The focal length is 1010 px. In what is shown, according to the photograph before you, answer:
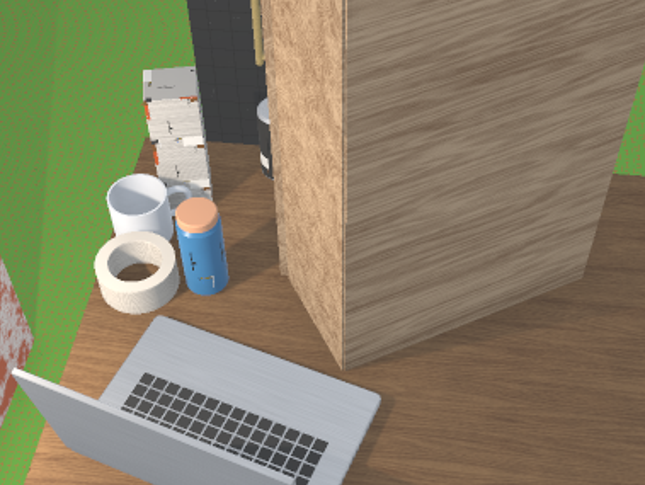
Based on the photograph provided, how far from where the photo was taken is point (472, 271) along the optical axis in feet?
4.243

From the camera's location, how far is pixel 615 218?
59.19 inches

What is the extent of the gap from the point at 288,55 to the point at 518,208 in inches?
13.69

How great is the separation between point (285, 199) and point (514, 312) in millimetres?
356

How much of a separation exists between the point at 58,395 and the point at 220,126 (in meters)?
1.099

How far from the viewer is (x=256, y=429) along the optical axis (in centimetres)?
125.6

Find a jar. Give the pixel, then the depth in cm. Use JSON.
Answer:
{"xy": [201, 245], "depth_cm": 133.4}

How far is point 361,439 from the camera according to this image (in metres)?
1.248

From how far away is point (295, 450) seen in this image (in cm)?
123.6

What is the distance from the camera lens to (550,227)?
1301 mm

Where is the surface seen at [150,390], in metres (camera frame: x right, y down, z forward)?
(-0.222, 0.191, 1.298)

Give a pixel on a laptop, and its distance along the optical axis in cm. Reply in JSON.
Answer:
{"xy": [225, 414], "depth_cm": 127.2}

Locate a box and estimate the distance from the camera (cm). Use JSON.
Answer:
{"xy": [177, 131], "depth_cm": 141.5}

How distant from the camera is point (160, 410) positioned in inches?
50.26

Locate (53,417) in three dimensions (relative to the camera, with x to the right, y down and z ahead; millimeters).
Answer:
(-311, 203, 1158)

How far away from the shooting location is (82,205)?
7.908 feet
